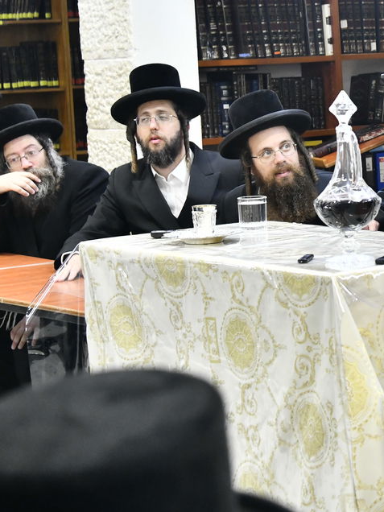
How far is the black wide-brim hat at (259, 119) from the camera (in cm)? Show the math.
Edges: (219, 151), (310, 114)
Physical span ~ 32.5 cm
Span in pixels = sqrt((310 - 219)**2 + (151 - 114)**2) = 98 px
Focal length ~ 1810 px
Distance from the camera = focal length * physical span / span in pixels = 1810 * 32.5 / 98 = 600.3 cm
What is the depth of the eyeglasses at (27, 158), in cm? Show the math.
Edges: (7, 165), (43, 149)
Physical span ~ 13.9 cm
Span in pixels = sqrt((43 - 7)**2 + (165 - 149)**2) = 39 px
Distance from the camera = focal length * physical span / span in pixels = 1810 * 13.9 / 39 = 645.1 cm
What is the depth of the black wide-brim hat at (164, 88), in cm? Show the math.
Edges: (110, 108), (206, 101)
Physical span ~ 32.3 cm
Span in pixels = sqrt((206 - 110)**2 + (108 - 101)**2) = 96 px
Distance from the camera = focal length * physical span / span in pixels = 1810 * 32.3 / 96 = 609.0 cm
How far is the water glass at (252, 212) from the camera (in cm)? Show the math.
Edges: (252, 195), (252, 229)
Physical span ~ 9.4 cm
Span in pixels = 229 - 195 = 34 px
Distance from the camera = focal length * physical span / span in pixels = 1810 * 9.4 / 34 = 500.4 cm
